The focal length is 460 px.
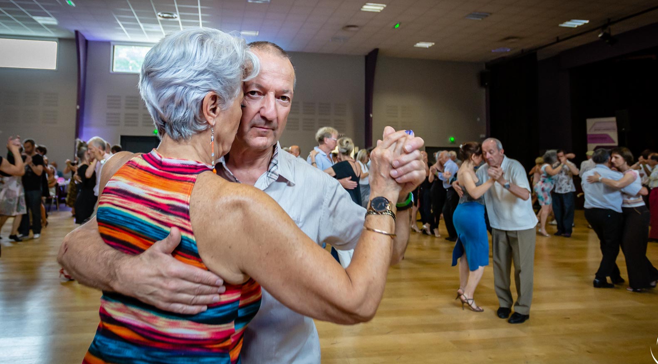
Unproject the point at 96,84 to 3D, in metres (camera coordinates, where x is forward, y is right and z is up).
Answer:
(13.31, -6.66, 2.78)

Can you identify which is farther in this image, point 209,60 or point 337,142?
point 337,142

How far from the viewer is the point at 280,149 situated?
1.34 meters

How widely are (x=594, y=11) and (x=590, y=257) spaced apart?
6845 millimetres

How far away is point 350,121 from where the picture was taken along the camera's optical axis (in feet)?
47.7

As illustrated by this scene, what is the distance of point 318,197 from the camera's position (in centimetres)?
129

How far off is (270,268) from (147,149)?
14.6m

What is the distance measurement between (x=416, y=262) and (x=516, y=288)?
192 cm

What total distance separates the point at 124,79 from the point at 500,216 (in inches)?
487

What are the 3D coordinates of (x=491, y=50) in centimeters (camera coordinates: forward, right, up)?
(1401, 498, 403)

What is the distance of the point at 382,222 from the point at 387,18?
10938 mm

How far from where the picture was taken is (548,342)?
3.36 meters

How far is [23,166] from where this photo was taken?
4.59m

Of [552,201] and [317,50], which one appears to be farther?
[317,50]

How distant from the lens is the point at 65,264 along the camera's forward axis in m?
0.96

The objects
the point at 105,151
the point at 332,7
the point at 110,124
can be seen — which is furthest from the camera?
the point at 110,124

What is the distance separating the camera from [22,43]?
1307 cm

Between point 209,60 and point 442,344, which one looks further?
point 442,344

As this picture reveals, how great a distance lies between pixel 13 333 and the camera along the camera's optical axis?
3531 mm

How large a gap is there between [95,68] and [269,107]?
1402 cm

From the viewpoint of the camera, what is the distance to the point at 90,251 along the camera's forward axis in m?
0.90

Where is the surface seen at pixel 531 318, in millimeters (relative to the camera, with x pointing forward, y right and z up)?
(3904, 1740, -1178)

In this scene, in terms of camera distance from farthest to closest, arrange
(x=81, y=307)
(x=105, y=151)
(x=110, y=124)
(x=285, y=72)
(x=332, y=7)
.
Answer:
(x=110, y=124)
(x=332, y=7)
(x=105, y=151)
(x=81, y=307)
(x=285, y=72)
